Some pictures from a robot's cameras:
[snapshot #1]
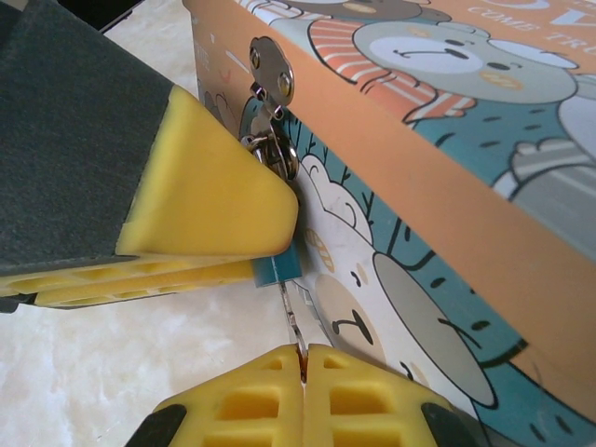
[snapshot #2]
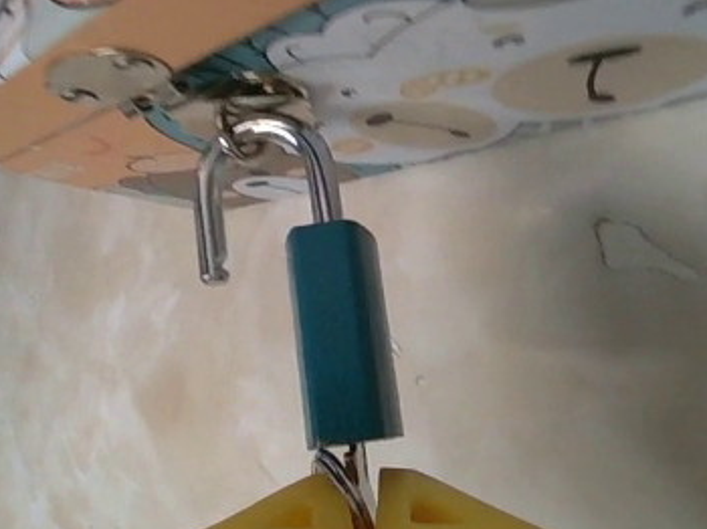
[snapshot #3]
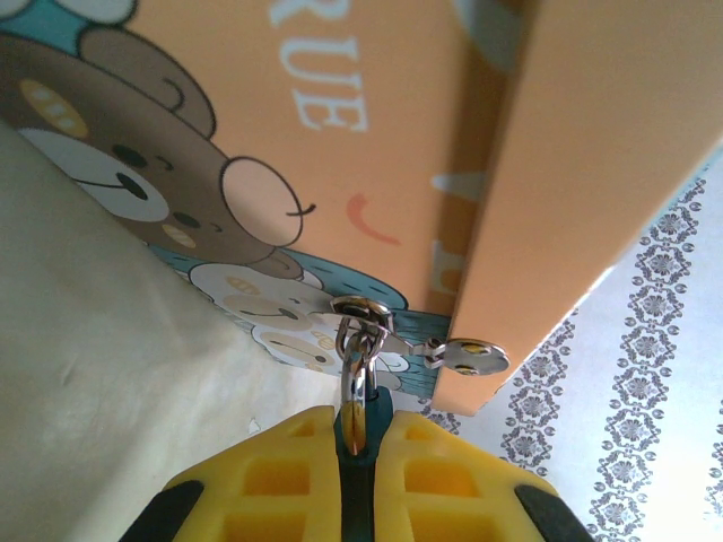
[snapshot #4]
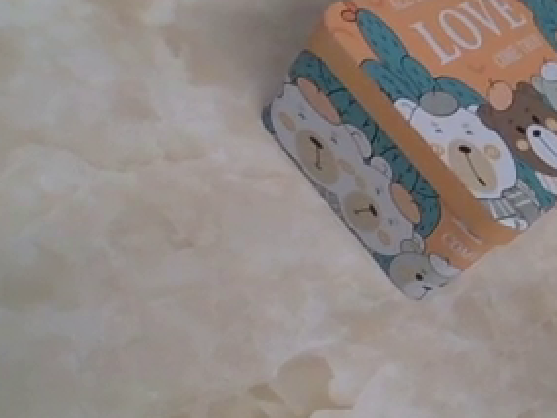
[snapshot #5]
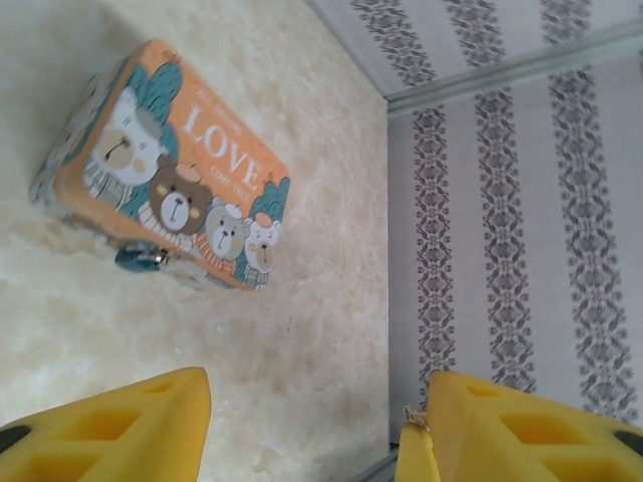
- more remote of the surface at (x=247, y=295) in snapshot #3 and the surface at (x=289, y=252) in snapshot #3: the surface at (x=247, y=295) in snapshot #3
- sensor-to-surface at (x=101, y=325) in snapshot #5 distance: 29.2 cm
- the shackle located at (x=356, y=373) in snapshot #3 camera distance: 7.9 cm
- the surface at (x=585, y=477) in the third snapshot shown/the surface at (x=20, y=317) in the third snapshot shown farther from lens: the surface at (x=585, y=477) in the third snapshot shown
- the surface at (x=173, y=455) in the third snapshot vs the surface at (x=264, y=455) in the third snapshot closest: the surface at (x=264, y=455) in the third snapshot
